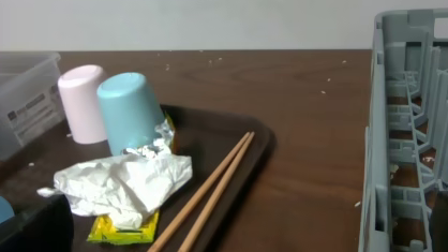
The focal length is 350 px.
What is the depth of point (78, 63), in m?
0.712
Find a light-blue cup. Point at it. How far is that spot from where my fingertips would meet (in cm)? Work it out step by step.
Where the fingertips would meet: pixel (253, 224), depth ≈ 9.5 cm
Light-blue cup: pixel (130, 106), depth ≈ 37.7 cm
Forward = object depth - fingertip depth = 37.7 - 9.5 = 28.2 cm
Right of the fingertips ≈ -13.4 cm
Down from the fingertips ≈ -2.3 cm
Distance = √(forward² + right² + down²) = √(28.2² + (-13.4)² + (-2.3)²) = 31.3 cm
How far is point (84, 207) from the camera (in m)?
0.299
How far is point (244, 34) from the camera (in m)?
0.639
